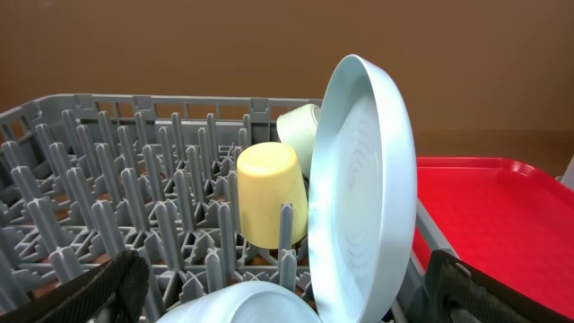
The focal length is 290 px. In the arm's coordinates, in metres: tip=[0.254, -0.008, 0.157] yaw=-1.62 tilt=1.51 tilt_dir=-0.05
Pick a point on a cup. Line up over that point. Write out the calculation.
Cup: at (268, 197)
Going straight down, the gripper lands: below the picture
Gap right in the picture ≈ -0.013 m
Gap up in the picture ≈ 0.139 m
Picture right, in the arm's axes = (cos(yaw), sin(yaw)) = (cos(-1.62), sin(-1.62)) = (-0.049, -0.999)
Picture up, in the arm's axes = (-sin(yaw), cos(yaw)) = (0.999, -0.049)
Move = gap right × picture right + gap up × picture up = -0.013 × (-0.049, -0.999) + 0.139 × (0.999, -0.049) = (0.139, 0.006) m
Target = tip + move = (0.254, -0.008) + (0.139, 0.006) = (0.393, -0.002) m
Distance to move = √(0.139² + 0.006²) = 0.139 m
Already lined up (within 0.02 m)? 0.139 ≥ 0.02, so no
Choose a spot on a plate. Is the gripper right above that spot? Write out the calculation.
Plate: at (368, 179)
Going straight down, the gripper lands: below the picture
Gap right in the picture ≈ 0.062 m
Gap up in the picture ≈ 0.116 m
Picture right, in the arm's axes = (cos(yaw), sin(yaw)) = (cos(-1.62), sin(-1.62)) = (-0.049, -0.999)
Picture up, in the arm's axes = (-sin(yaw), cos(yaw)) = (0.999, -0.049)
Move = gap right × picture right + gap up × picture up = 0.062 × (-0.049, -0.999) + 0.116 × (0.999, -0.049) = (0.113, -0.068) m
Target = tip + move = (0.254, -0.008) + (0.113, -0.068) = (0.367, -0.076) m
Distance to move = √(0.113² + (-0.068)²) = 0.132 m
Lined up (within 0.02 m)? 0.132 ≥ 0.02, so no
